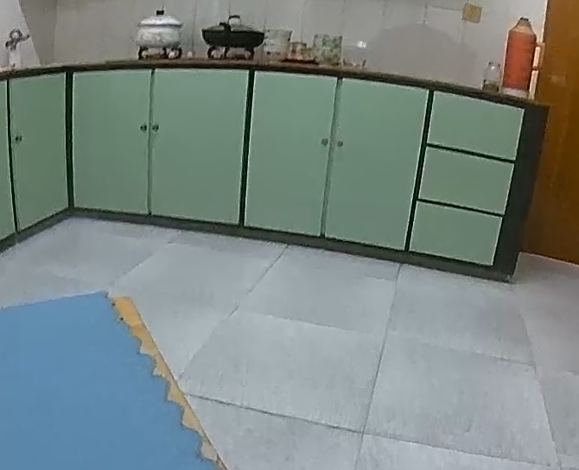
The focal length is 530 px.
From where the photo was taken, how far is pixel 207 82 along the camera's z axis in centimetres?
221.4

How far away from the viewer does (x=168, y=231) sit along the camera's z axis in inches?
95.06

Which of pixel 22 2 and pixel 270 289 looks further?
pixel 22 2

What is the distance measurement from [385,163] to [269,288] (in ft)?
2.32

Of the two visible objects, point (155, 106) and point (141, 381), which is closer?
point (141, 381)

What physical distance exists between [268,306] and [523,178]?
3.728ft

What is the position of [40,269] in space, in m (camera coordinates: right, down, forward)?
(-0.988, 0.102, 1.953)

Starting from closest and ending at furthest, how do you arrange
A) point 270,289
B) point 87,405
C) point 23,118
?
1. point 87,405
2. point 270,289
3. point 23,118

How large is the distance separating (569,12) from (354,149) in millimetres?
1364

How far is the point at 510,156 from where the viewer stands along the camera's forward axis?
198.6cm

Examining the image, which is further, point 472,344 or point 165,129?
point 165,129

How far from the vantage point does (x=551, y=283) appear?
221.3 centimetres

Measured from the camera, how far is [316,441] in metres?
1.12

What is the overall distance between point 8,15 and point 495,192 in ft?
8.57

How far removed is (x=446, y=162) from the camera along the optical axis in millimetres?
2060

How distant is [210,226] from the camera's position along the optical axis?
7.911 feet

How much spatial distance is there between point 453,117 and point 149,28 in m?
1.48

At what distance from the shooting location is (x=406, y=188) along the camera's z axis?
213.2 cm

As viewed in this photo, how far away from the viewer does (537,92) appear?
7.833 ft

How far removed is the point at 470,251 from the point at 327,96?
2.833 ft

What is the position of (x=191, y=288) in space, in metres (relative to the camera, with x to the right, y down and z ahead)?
(-0.346, 0.181, 1.855)

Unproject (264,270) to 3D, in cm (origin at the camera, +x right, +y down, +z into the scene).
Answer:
(-9.7, 13.6, 204.2)

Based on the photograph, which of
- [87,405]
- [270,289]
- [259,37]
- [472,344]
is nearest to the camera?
[87,405]
